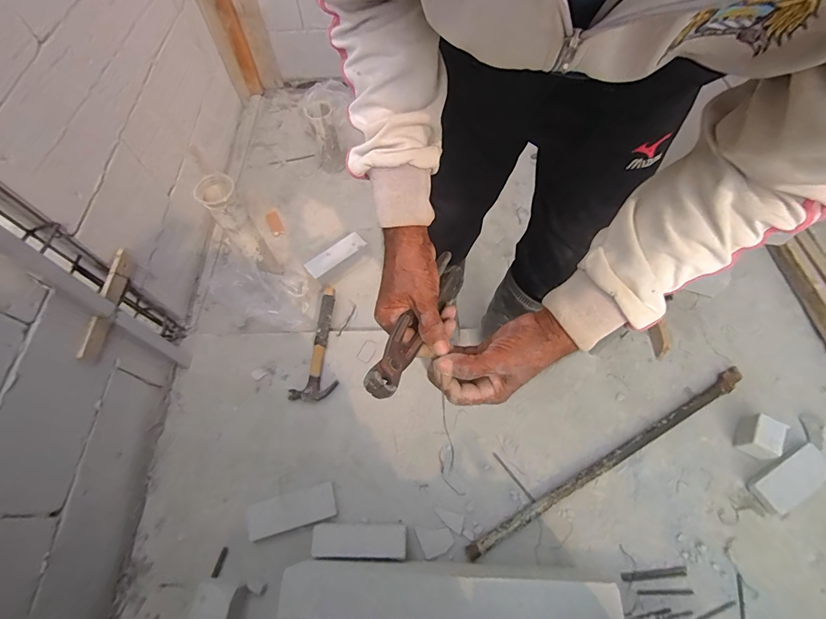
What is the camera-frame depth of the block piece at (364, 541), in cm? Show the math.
Opposite edges: (311, 539), (406, 541)
Real size across the line of sight ≈ 21.4 cm
Apparent size = √((406 − 311)² + (541 − 539)²) = 95 px
Focal length ≈ 380 px
Depth = focal length × real size ÷ apparent size = 380 × 21.4 ÷ 95 = 85.6 cm
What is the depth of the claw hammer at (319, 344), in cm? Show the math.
Opposite edges: (332, 288), (293, 400)
Real size across the line of sight ≈ 33.9 cm
Apparent size = √((332 − 293)² + (400 − 288)²) = 119 px
Depth = focal length × real size ÷ apparent size = 380 × 33.9 ÷ 119 = 108.3 cm
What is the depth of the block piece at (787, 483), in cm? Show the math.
Opposite edges: (762, 503), (825, 455)
Real size across the line of sight ≈ 18.8 cm
Apparent size = √((825 − 762)² + (503 − 455)²) = 79 px
Depth = focal length × real size ÷ apparent size = 380 × 18.8 ÷ 79 = 90.4 cm
